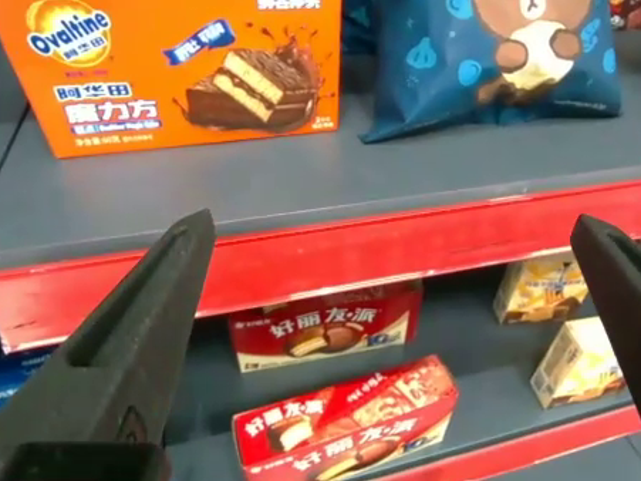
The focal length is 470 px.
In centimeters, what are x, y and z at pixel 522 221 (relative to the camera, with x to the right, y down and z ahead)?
(12.5, -1.2, 27.8)

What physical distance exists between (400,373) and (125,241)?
37.1 centimetres

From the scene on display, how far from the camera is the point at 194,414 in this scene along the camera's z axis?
61.9 cm

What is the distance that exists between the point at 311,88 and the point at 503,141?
134 mm

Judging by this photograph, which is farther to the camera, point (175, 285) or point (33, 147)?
point (33, 147)

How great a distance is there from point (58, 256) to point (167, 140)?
0.10 m

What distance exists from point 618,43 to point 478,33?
0.979 ft

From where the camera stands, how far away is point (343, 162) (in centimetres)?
29.2

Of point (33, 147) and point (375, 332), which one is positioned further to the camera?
point (375, 332)

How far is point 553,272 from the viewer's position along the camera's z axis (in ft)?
2.12

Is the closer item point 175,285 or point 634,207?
point 175,285

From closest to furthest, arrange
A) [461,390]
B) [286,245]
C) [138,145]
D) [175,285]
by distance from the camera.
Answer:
[175,285], [286,245], [138,145], [461,390]

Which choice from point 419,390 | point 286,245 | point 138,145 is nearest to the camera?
point 286,245

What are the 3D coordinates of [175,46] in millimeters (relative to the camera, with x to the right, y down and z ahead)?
(-80, -108, 266)

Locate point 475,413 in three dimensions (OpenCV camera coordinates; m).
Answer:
(0.205, 0.229, 0.600)

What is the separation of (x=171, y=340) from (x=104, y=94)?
0.745 feet

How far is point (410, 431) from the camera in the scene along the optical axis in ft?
1.69

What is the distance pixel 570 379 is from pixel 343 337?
301 mm

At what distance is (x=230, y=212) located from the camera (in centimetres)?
25.4

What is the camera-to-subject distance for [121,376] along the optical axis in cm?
7.5

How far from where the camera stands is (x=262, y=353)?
64.4 centimetres

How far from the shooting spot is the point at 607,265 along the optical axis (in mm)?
99

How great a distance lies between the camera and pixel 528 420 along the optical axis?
0.59 m
